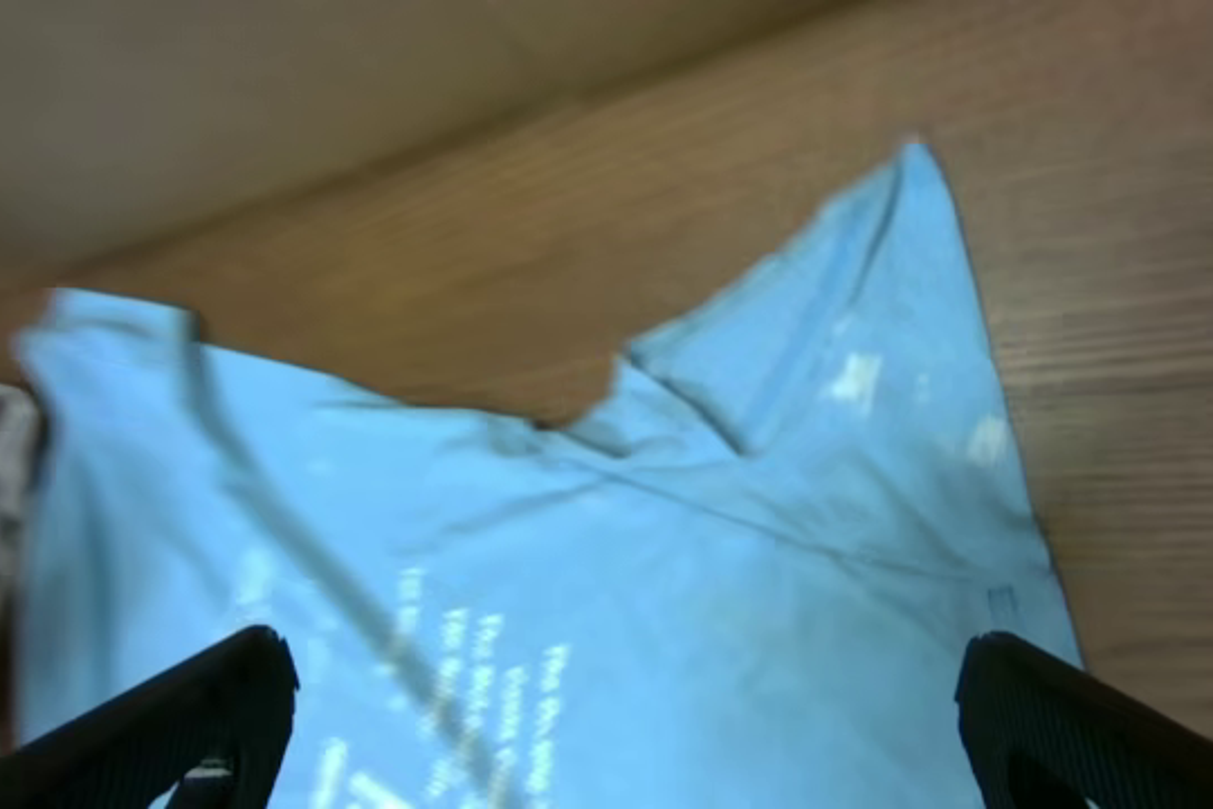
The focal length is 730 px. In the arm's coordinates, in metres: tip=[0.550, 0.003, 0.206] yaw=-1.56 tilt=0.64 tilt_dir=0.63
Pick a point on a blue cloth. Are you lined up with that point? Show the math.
Blue cloth: at (639, 610)
Going straight down, the gripper lands at: (843, 529)
Error right in the image ~ -0.090 m
Error up in the image ~ -0.040 m
Image right, in the arm's axes = (cos(yaw), sin(yaw)) = (cos(-1.56), sin(-1.56)) = (0.011, -1.000)
Image up, in the arm's axes = (-sin(yaw), cos(yaw)) = (1.000, 0.011)
Move = error right * image right + error up * image up = -0.090 * (0.011, -1.000) + (-0.040) * (1.000, 0.011) = (-0.041, 0.090) m
New position = tip + move = (0.550, 0.003) + (-0.041, 0.090) = (0.509, 0.093) m
Distance to move = sqrt((-0.041)**2 + 0.090**2) = 0.099 m
Lined up (within 0.02 m)? 0.099 >= 0.02, so no
